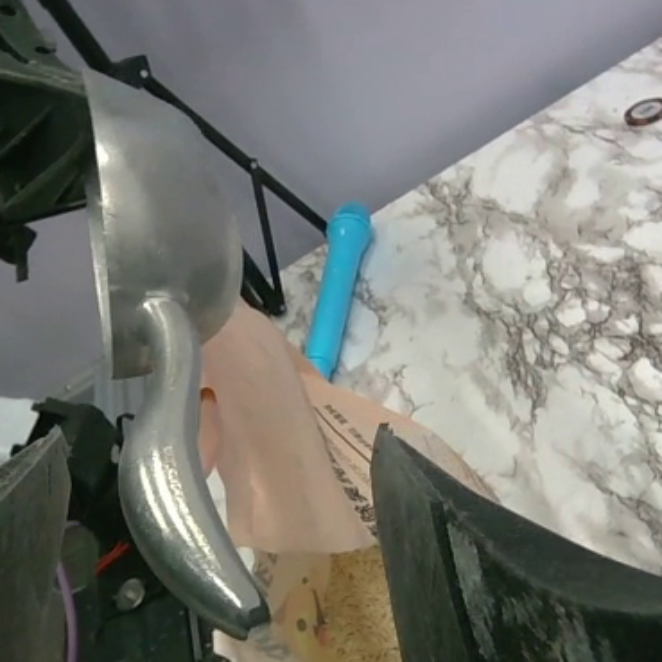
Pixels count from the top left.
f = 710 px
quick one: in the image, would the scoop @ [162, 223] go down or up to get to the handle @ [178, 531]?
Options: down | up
down
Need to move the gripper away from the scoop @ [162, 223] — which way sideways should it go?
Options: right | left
right
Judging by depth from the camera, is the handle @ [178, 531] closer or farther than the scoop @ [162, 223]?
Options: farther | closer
closer
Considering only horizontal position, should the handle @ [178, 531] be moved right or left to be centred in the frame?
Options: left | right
right
